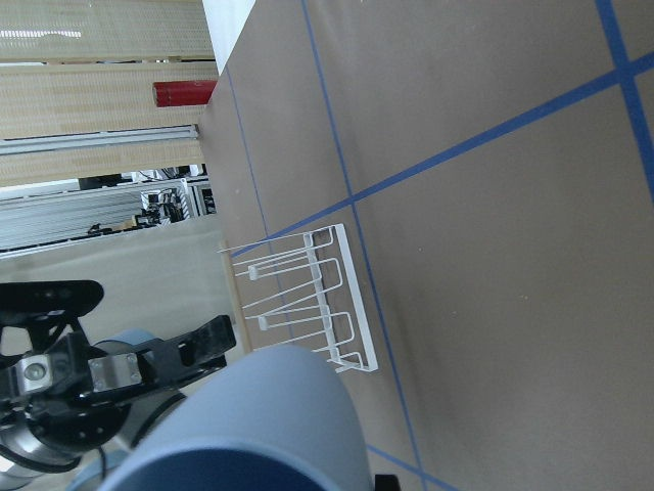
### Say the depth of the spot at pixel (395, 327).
The spot at pixel (395, 327) appears at a camera distance of 64.3 cm.

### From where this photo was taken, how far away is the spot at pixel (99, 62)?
The spot at pixel (99, 62) sits 144.6 cm from the camera.

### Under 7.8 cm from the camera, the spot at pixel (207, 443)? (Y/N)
N.

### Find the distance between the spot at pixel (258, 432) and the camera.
Seen from the camera, the spot at pixel (258, 432) lies at a depth of 11.6 cm.

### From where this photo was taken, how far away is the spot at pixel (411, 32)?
Along the camera's viewing axis, the spot at pixel (411, 32) is 48.0 cm out.

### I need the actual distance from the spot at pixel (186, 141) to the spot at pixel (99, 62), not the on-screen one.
In the real scene, the spot at pixel (186, 141) and the spot at pixel (99, 62) are separated by 34.0 cm, point to point.

